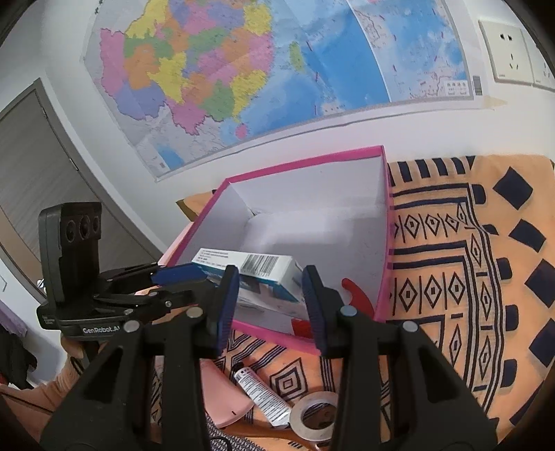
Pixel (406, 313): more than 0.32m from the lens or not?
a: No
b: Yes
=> a
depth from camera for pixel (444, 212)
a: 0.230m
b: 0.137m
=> a
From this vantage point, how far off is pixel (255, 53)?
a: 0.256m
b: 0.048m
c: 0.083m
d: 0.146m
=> a
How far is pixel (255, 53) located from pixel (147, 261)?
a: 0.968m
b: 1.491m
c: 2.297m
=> b
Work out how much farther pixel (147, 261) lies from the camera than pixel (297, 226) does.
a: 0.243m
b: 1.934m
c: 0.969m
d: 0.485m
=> c
